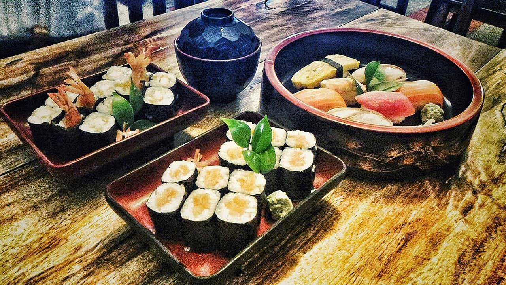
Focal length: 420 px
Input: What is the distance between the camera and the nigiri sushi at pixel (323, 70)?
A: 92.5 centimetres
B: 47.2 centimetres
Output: B
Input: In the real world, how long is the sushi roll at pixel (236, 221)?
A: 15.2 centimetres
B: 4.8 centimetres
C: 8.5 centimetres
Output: B
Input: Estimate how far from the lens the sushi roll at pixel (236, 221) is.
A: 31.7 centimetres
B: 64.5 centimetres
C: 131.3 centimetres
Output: A
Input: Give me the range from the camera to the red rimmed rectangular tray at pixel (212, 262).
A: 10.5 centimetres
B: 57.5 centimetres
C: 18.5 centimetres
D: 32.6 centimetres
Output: D
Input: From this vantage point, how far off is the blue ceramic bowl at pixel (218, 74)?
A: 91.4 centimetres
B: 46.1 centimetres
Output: B
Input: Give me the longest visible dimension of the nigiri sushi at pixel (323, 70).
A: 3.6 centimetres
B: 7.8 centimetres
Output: B
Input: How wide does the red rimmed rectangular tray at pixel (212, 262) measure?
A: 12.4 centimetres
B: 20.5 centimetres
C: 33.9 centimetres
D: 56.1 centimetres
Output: A
